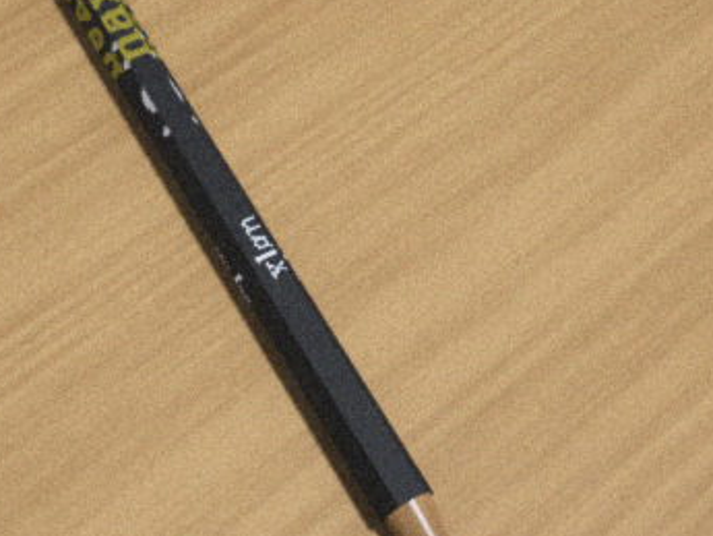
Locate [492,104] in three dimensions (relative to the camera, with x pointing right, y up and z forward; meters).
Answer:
(0.019, 0.023, 0.191)

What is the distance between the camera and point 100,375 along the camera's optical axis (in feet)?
0.538

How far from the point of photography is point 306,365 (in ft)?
0.529

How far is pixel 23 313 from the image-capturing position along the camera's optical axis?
0.166 metres

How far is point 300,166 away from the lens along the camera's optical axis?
0.182 m

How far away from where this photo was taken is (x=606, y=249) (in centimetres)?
18.2

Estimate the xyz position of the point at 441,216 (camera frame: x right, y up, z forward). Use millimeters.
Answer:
(11, 7, 181)

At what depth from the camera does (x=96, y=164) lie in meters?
0.178

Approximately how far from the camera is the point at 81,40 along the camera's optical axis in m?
0.187

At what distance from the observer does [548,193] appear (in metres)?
0.185

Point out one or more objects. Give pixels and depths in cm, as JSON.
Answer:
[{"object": "pencil", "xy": [249, 249], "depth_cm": 16.7}]
